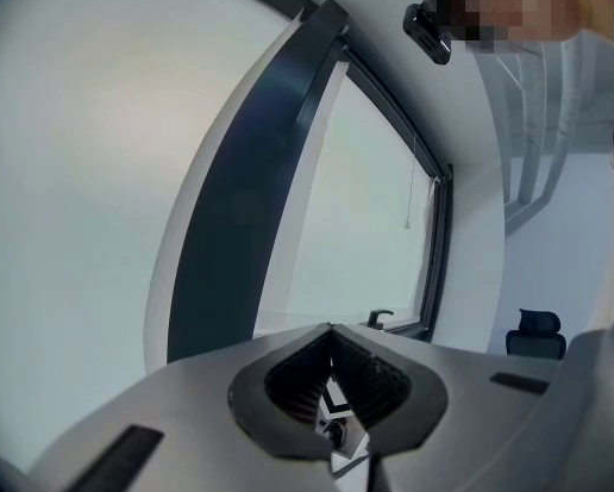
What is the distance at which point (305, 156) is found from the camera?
1.211 feet

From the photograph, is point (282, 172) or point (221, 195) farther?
point (282, 172)

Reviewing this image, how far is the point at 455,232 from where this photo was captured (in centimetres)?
69.3

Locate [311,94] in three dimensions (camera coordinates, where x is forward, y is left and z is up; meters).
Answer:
(0.268, -0.001, 0.278)

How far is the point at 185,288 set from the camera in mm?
180

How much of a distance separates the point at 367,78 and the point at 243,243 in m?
0.554

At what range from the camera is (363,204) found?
487 mm

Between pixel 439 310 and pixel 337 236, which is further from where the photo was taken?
pixel 439 310

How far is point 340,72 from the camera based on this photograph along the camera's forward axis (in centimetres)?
38.9

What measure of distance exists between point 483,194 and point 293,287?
3.103 ft

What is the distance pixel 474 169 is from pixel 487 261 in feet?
1.571

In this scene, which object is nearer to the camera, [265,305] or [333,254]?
[265,305]

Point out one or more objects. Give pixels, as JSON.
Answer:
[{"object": "black window handle", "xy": [374, 319]}]

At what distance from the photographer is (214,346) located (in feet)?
0.664

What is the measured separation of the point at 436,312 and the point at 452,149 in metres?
0.808

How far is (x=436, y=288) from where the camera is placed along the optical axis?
69.9 cm

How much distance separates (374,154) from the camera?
1.644 ft

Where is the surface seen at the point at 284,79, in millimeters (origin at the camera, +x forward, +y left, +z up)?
(211, 41, 252)
